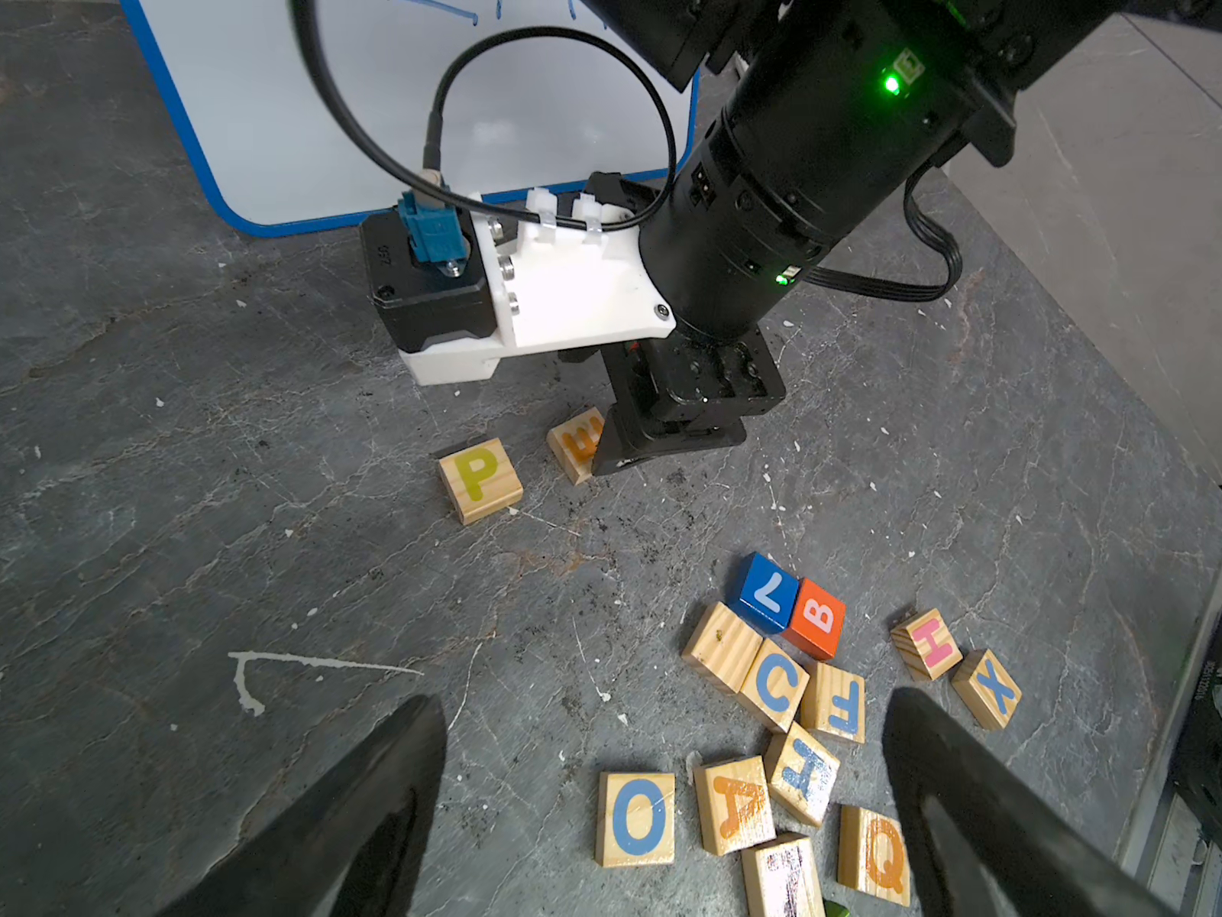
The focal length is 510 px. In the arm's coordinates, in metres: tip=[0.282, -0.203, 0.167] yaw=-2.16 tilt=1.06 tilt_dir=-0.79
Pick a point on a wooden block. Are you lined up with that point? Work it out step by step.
Wooden block: at (481, 479)
Where the gripper would land if it went straight down: (545, 755)
Gap right in the picture ≈ -0.047 m
Gap up in the picture ≈ 0.106 m
Picture right, in the arm's axes = (cos(yaw), sin(yaw)) = (cos(-2.16), sin(-2.16)) = (-0.556, -0.831)
Picture up, in the arm's axes = (-sin(yaw), cos(yaw)) = (0.831, -0.556)
Move = gap right · picture right + gap up · picture up = -0.047 · (-0.556, -0.831) + 0.106 · (0.831, -0.556) = (0.114, -0.020) m
Goal = tip + move = (0.282, -0.203) + (0.114, -0.020) = (0.396, -0.223) m
Length of the move = √(0.114² + (-0.020)²) = 0.116 m
Lined up (within 0.02 m)? 0.116 ≥ 0.02, so no
